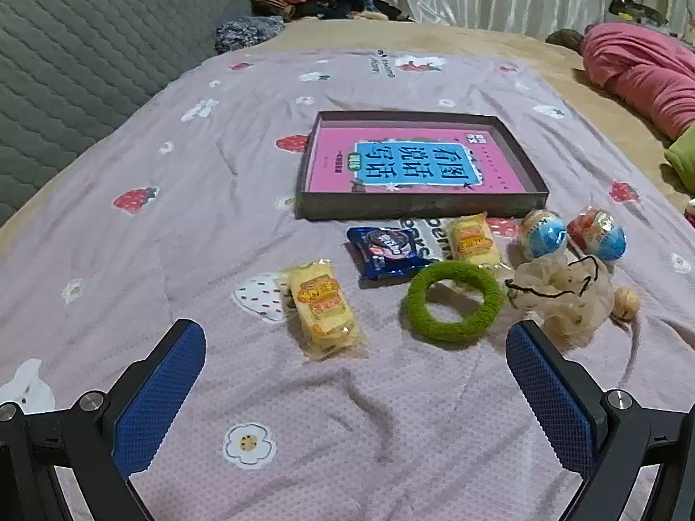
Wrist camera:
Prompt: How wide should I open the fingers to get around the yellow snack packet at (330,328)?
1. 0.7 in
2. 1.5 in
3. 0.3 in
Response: 2.

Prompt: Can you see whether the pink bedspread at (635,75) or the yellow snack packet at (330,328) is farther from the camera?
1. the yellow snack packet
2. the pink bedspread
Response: 2.

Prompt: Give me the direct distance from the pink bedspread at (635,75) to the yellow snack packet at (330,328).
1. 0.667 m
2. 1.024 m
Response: 2.

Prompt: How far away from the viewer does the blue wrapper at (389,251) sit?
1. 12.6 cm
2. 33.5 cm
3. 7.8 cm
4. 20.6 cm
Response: 2.

